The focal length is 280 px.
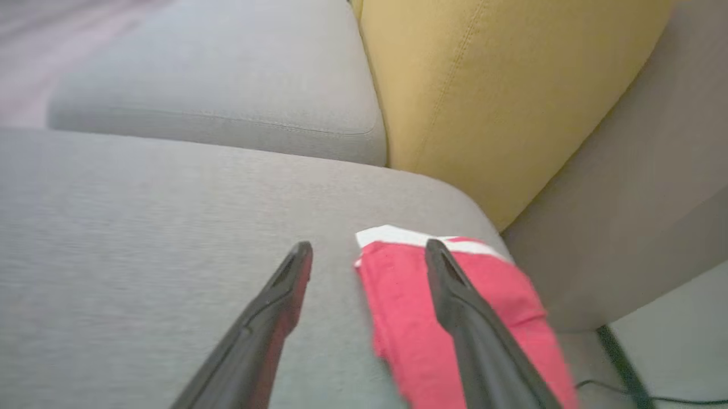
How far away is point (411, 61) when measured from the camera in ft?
1.501

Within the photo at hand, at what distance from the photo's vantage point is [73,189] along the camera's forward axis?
0.794 ft

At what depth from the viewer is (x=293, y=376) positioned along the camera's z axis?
0.628 ft

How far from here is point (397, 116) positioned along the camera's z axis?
498 millimetres

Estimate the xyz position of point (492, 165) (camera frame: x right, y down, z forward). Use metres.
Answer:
(0.217, -0.107, 0.475)

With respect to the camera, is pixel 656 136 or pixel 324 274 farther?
pixel 656 136

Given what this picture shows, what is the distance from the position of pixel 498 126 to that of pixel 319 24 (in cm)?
65.1

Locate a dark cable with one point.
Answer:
(685, 401)

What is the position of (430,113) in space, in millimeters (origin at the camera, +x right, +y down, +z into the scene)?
(101, -174, 426)

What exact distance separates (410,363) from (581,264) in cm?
53.0

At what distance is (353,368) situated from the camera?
0.204m

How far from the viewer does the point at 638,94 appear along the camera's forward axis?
0.391 metres

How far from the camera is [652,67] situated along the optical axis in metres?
0.373

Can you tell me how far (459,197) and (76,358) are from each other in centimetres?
42.8

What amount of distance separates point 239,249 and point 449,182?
375 millimetres

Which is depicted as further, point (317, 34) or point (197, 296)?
point (317, 34)

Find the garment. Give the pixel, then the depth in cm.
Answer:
[404, 307], 20.1 cm

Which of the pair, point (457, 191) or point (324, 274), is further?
point (457, 191)

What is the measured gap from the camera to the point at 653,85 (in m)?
0.374
